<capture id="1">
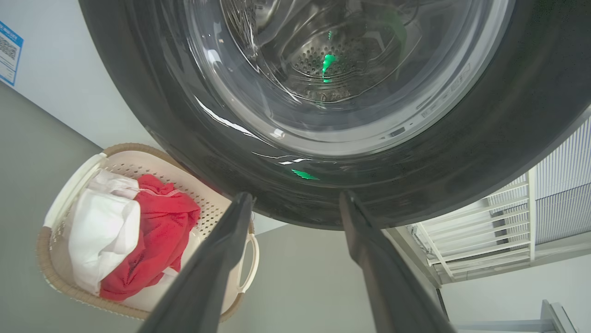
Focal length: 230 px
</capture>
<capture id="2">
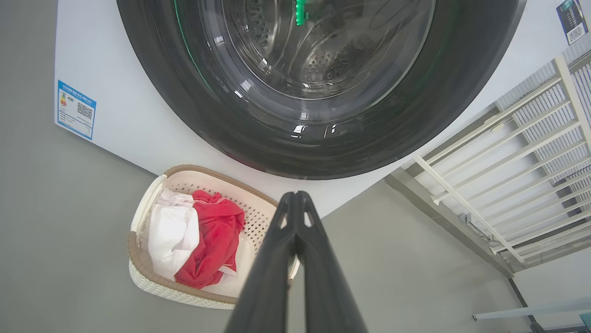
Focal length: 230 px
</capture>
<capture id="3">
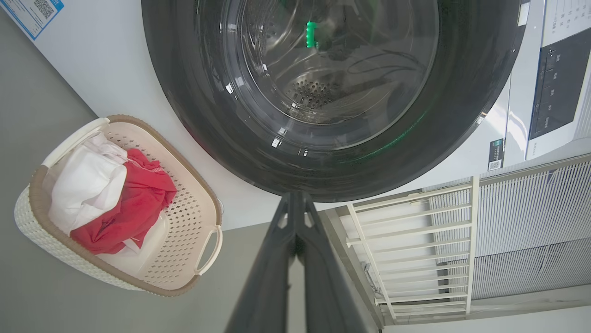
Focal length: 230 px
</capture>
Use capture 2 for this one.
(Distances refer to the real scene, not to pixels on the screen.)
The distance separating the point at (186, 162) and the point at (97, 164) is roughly 18.1 cm.
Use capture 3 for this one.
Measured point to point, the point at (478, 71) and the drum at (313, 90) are 22.6 cm apart.
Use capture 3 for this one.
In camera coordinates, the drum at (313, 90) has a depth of 38.5 cm.
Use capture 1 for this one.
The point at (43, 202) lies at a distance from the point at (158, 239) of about 18.6 cm.
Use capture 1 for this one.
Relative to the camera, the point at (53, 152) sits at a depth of 35.5 cm.
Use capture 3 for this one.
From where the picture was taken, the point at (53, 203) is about 26.8 cm away.
